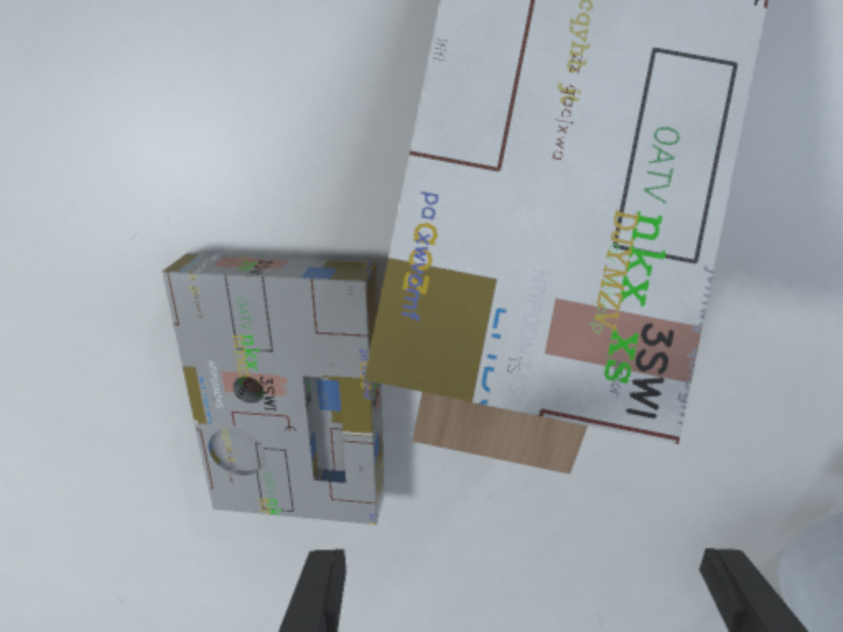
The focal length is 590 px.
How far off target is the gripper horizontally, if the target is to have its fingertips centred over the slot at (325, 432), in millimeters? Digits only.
104
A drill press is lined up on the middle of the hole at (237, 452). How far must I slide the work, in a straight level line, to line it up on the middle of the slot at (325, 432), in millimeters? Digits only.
50
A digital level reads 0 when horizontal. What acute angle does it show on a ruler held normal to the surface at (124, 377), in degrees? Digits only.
90
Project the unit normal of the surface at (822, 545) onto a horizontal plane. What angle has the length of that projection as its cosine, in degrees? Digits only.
6
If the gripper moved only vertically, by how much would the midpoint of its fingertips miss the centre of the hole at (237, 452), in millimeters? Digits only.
153
